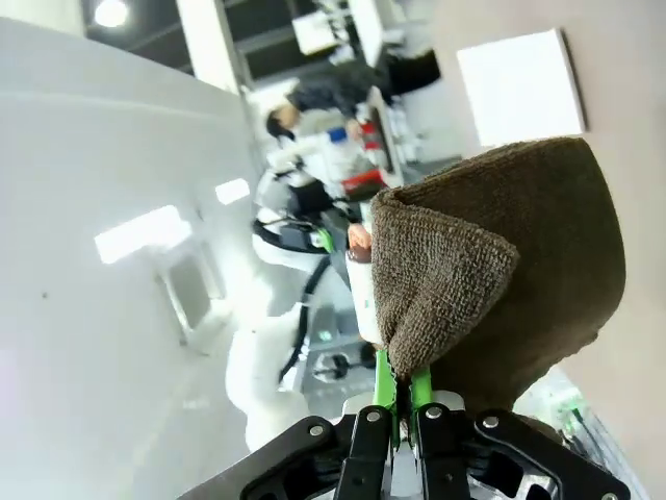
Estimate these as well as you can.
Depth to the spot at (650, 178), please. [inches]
approx. 8.6 inches
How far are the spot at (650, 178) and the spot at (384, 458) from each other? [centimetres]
approx. 30.1 centimetres
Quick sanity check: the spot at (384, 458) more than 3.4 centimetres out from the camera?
yes
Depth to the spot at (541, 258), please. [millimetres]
approx. 116 millimetres
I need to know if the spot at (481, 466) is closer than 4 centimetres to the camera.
no
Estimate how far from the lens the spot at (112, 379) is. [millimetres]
approx. 1804 millimetres
